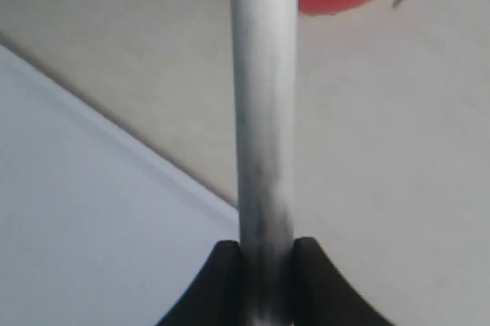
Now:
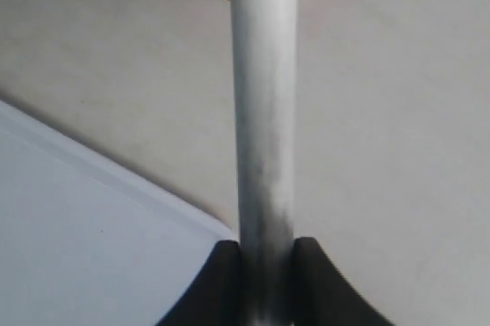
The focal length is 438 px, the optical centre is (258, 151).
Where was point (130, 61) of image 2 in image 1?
[188, 62]
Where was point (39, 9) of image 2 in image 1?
[109, 6]
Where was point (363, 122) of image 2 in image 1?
[409, 142]
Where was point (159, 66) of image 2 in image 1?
[215, 69]
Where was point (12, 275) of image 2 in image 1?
[50, 257]
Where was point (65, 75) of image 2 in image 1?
[125, 70]
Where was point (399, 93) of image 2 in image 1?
[448, 117]
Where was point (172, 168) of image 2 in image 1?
[216, 169]
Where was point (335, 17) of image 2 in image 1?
[390, 37]
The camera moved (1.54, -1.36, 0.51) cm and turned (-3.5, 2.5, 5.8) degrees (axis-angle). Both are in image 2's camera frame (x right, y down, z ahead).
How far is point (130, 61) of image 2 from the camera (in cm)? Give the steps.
Same point in image 1: (188, 62)
Lens distortion: small
With the camera's turn undone = (188, 62) rotated by (3.5, -2.5, -5.8) degrees = (157, 42)
Disparity in x = 157 - 130 = 27 px
Pixels from centre = 157 - 258 = -101 px
Depth = (focal length * move right - pixels from centre * move ahead) / disparity = (438 * 1.54 - (-101) * 0.51) / 27 = (674.52 - (-51.51)) / 27 = 726.03 / 27 = 26.9 cm
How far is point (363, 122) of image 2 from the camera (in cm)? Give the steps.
Same point in image 1: (409, 142)
Lens distortion: small
With the camera's turn undone = (409, 142) rotated by (3.5, -2.5, -5.8) degrees = (386, 101)
Disparity in x = 386 - 363 = 23 px
Pixels from centre = 386 - 258 = 128 px
Depth = (focal length * move right - pixels from centre * move ahead) / disparity = (438 * 1.54 - 128 * 0.51) / 23 = (674.52 - 65.28) / 23 = 609.24 / 23 = 26.5 cm
